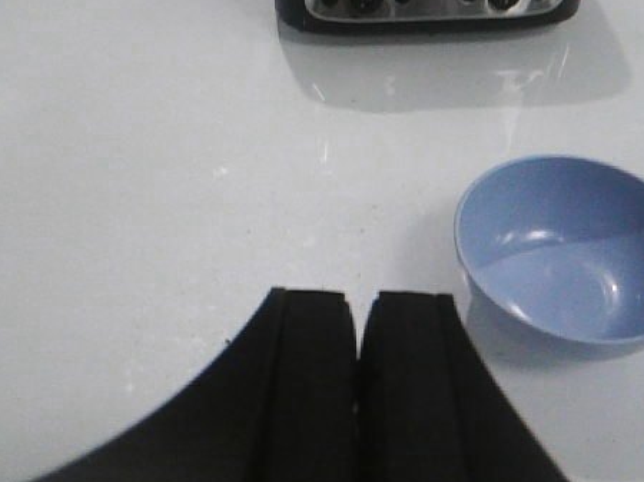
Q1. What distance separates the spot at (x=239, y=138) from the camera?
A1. It's about 529 mm away.

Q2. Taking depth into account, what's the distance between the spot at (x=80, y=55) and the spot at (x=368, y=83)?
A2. About 249 mm, straight-line.

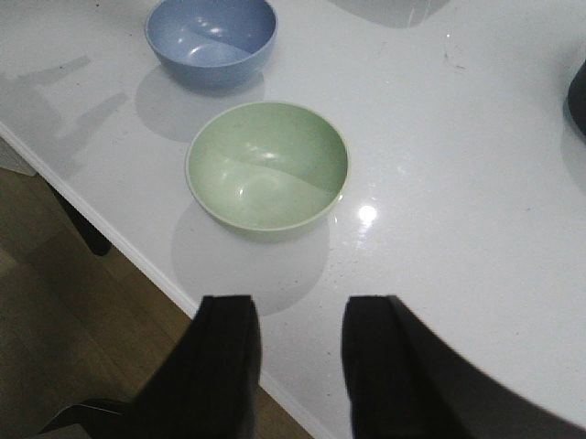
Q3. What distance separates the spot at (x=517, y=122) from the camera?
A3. It's about 473 mm away.

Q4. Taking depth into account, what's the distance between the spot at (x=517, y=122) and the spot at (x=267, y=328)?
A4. About 337 mm, straight-line.

